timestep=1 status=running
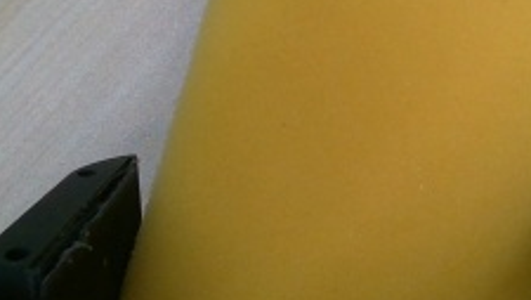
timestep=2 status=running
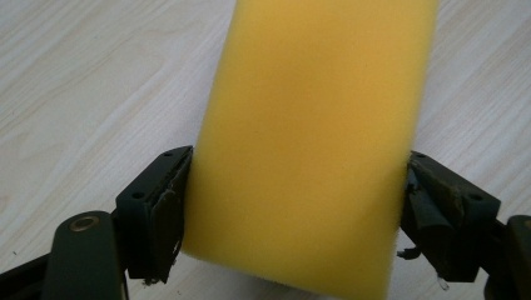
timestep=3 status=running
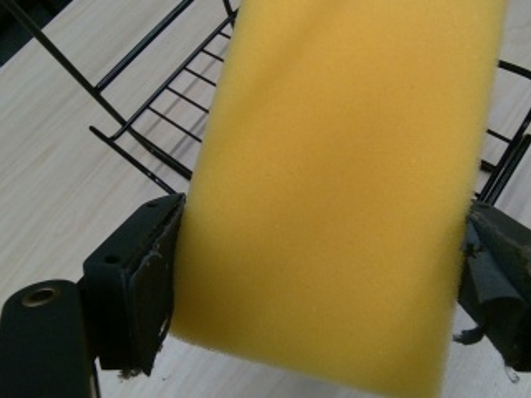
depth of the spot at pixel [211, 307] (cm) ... 8.6
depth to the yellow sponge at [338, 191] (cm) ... 8.2
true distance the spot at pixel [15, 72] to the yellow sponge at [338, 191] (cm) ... 35.0
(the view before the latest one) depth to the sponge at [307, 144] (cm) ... 8.2
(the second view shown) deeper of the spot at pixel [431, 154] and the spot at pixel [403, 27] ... spot at pixel [431, 154]
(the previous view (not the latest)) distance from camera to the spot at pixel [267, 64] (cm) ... 8.6
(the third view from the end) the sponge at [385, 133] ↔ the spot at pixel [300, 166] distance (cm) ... 1.4
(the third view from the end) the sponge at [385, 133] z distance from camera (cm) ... 8.1
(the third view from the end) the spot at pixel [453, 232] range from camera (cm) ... 7.8
